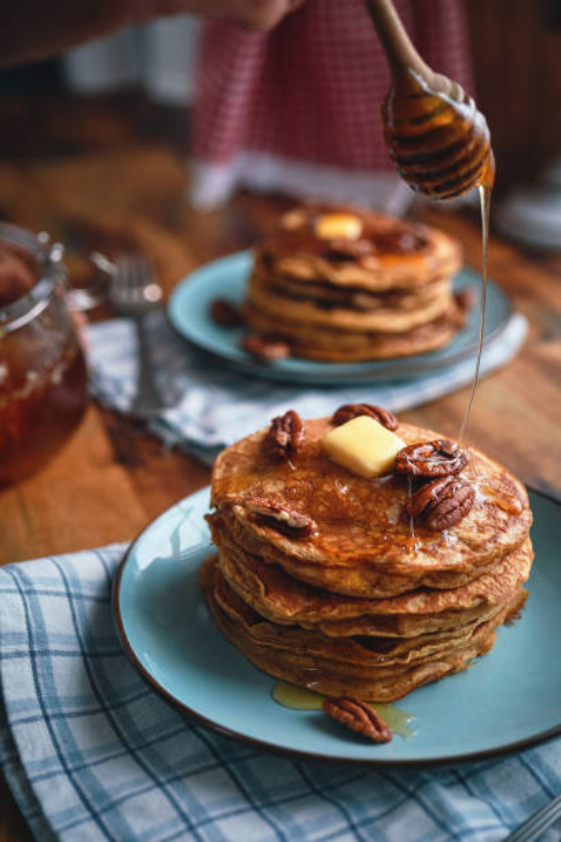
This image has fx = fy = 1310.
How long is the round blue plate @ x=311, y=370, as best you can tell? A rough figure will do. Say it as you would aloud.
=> Twenty centimetres
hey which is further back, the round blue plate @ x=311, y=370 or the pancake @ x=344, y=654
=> The round blue plate
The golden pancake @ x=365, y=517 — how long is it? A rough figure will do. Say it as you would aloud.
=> Thirteen centimetres
